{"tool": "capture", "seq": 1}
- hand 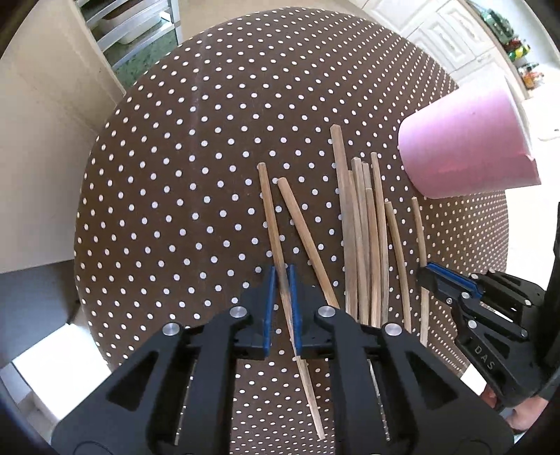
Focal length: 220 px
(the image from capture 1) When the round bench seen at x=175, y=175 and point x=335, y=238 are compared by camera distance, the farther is point x=335, y=238.
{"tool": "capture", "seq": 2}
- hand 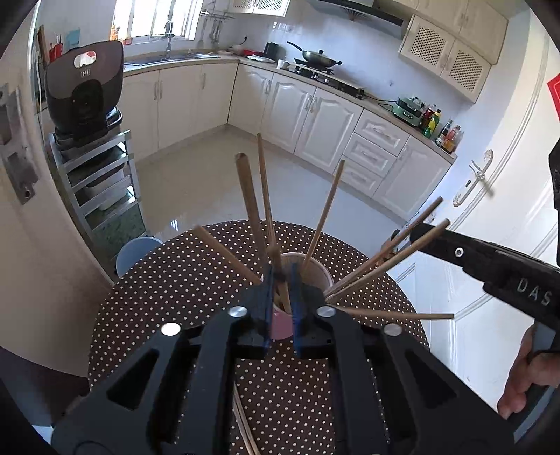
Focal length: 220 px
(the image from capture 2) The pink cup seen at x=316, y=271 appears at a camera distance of 0.240 metres.
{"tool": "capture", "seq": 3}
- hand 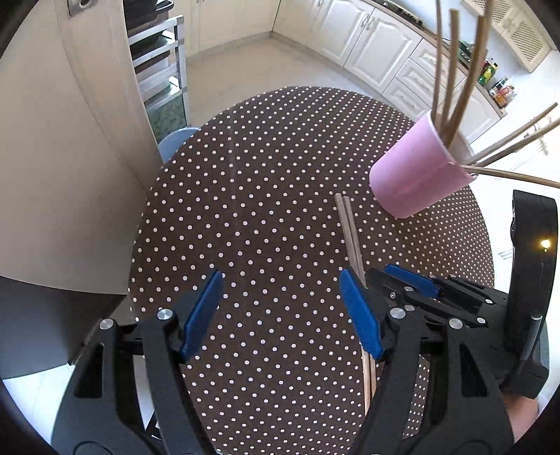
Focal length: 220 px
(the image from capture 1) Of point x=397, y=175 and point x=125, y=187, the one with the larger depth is point x=397, y=175.
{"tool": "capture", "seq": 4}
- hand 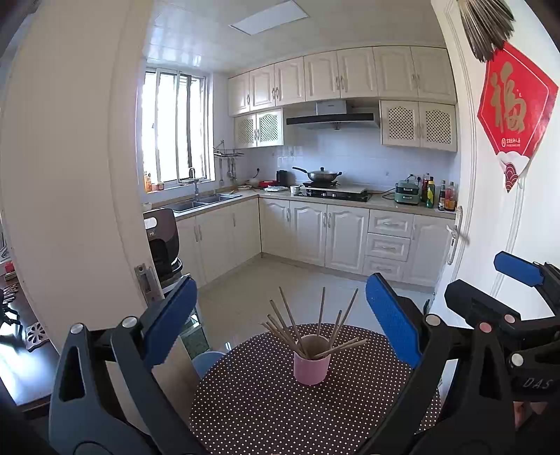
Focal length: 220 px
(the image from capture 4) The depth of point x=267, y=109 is 2.291 metres.
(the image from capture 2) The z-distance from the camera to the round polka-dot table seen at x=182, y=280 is 0.284 metres.
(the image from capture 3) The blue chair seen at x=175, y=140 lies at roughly 0.691 metres from the camera.
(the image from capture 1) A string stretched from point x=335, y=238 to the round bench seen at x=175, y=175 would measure 0.122 metres.
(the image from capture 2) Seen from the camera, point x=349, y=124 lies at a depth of 1.497 metres.
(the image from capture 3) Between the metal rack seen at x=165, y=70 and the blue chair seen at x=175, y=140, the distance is 0.272 metres.
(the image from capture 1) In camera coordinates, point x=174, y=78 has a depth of 0.130 metres.
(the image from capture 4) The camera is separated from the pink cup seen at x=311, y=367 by 0.358 metres.
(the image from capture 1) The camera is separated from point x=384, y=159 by 0.169 metres.
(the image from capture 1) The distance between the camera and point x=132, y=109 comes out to 0.122 metres.
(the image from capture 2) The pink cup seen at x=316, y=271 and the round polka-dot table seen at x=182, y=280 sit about 0.194 metres from each other.
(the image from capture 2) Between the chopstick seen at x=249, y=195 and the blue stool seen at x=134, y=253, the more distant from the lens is the blue stool.
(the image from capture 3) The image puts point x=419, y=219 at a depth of 0.237 metres.
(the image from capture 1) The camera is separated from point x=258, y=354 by 0.064 metres.
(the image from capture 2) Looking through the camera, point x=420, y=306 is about 0.548 metres away.
